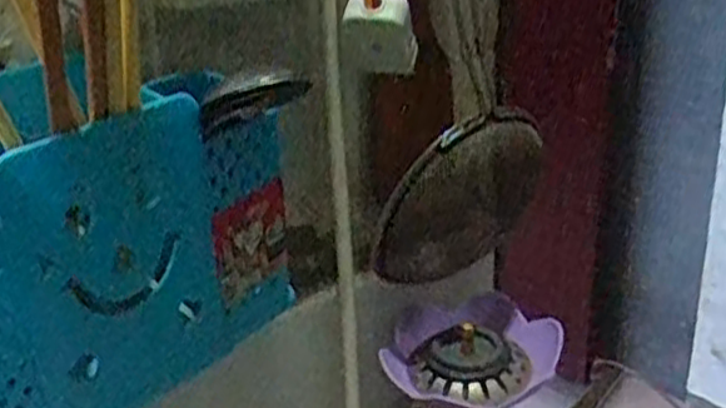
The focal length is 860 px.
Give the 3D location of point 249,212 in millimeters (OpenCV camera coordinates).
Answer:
(-51, 4, 391)

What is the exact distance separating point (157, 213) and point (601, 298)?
1864mm

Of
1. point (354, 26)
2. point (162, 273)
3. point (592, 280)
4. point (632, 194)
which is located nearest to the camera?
point (162, 273)

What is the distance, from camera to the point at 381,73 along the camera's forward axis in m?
0.498

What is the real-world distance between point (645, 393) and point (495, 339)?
5.753 ft

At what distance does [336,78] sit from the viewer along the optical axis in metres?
0.483

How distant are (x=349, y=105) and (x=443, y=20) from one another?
77 mm

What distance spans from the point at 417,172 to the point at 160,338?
0.715ft

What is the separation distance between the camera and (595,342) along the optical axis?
217.6cm

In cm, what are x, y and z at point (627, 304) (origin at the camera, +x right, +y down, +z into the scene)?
(63.8, 24.3, 206.7)

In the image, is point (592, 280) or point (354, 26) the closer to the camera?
point (354, 26)

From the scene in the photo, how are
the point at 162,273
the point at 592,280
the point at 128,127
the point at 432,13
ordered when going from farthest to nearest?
the point at 592,280 > the point at 432,13 > the point at 162,273 > the point at 128,127

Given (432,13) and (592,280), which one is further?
(592,280)

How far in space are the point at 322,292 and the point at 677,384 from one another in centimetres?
179.2

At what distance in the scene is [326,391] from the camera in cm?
55.6

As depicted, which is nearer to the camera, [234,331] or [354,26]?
[234,331]

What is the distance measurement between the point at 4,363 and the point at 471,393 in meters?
0.281

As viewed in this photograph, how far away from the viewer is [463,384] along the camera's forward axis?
51.4 cm

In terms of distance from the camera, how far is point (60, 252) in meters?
0.329

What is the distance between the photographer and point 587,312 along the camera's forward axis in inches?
83.56

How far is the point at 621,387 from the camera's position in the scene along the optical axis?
2173 mm

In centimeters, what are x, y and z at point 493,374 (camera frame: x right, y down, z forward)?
(7.9, 10.4, 52.2)

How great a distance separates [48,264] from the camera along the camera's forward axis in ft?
1.076
